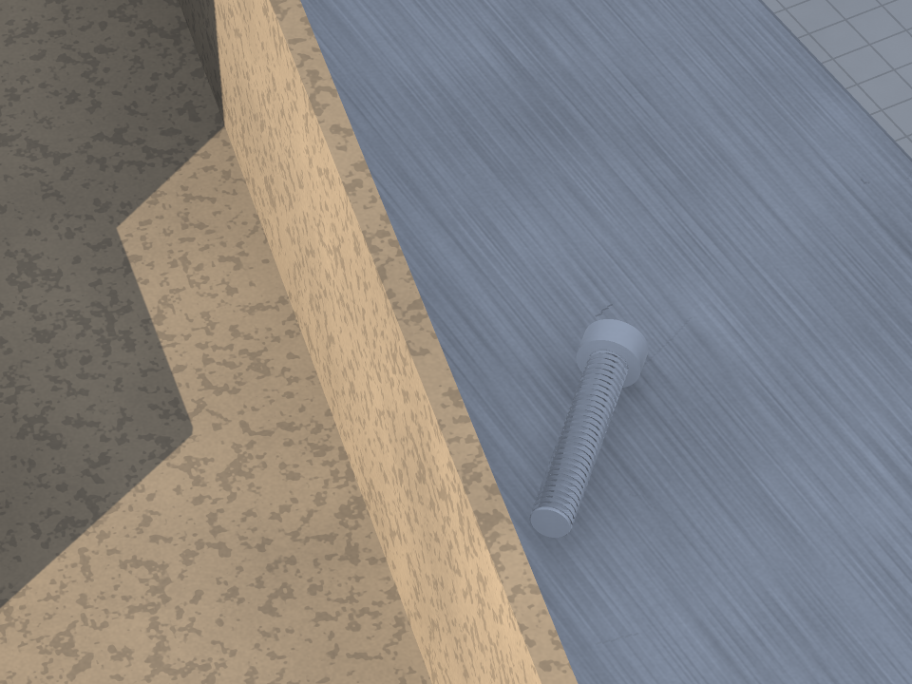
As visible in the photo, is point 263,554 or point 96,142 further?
point 96,142

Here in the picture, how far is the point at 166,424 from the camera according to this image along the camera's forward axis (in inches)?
28.07

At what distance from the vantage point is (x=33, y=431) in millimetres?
712

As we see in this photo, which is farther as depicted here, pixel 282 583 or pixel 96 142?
pixel 96 142

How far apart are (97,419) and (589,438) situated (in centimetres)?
9.1

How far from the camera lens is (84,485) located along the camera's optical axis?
2.304 ft

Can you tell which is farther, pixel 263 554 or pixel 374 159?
pixel 374 159

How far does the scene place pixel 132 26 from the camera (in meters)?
0.791

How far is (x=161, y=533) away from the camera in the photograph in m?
0.694

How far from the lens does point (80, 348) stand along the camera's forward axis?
2.385ft

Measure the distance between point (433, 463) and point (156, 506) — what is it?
3.55 inches

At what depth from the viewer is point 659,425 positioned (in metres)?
0.716

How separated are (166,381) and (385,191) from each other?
0.221 feet

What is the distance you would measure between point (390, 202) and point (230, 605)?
10.9 centimetres

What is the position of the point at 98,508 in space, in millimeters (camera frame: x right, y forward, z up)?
(-64, 698, -30)

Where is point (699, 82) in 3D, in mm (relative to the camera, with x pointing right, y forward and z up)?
(49, 783, 52)

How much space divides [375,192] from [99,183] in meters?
0.121

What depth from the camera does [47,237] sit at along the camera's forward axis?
74.8 cm

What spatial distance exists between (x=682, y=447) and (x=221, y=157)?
0.116 meters

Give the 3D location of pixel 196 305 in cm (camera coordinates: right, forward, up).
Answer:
(-4.9, 73.5, 0.7)

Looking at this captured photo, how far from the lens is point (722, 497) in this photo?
2.307 feet
